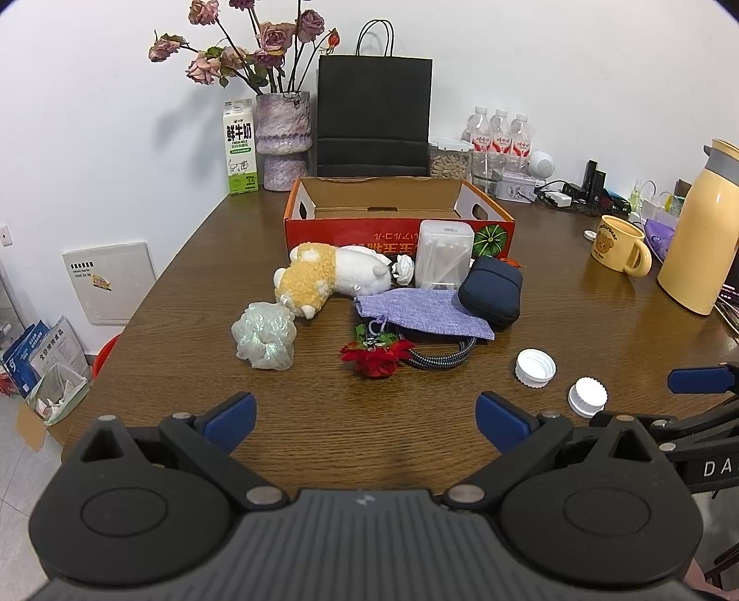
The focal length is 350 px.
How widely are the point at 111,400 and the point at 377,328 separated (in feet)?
0.925

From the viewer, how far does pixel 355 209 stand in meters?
0.658

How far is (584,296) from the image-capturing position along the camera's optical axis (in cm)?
43.9

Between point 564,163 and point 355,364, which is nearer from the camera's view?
point 355,364

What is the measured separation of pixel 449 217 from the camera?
0.652m

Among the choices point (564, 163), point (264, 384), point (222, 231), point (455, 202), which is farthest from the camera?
point (564, 163)

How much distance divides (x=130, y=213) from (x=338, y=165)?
684mm

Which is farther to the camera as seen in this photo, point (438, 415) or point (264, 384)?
point (264, 384)

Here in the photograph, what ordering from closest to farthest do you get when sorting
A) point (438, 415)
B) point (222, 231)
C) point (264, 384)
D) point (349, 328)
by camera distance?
1. point (438, 415)
2. point (264, 384)
3. point (349, 328)
4. point (222, 231)

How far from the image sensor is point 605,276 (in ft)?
1.624

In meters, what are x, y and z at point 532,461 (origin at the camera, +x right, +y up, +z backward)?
(0.039, -0.036, -0.070)

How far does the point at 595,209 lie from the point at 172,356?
104.0cm

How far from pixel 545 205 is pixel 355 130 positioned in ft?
1.691

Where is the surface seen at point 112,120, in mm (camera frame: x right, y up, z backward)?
(-742, 551, -688)

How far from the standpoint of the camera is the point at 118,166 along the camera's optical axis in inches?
30.38

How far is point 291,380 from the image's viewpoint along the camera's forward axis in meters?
0.309

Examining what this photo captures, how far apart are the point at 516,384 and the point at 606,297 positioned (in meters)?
0.277

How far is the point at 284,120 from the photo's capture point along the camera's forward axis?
26.21 inches

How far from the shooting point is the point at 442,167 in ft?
2.508

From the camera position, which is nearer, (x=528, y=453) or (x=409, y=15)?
(x=528, y=453)

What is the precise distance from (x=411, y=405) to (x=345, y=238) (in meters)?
0.250

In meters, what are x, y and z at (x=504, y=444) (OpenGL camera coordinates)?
(0.049, -0.048, -0.110)

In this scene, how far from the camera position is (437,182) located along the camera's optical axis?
25.23 inches
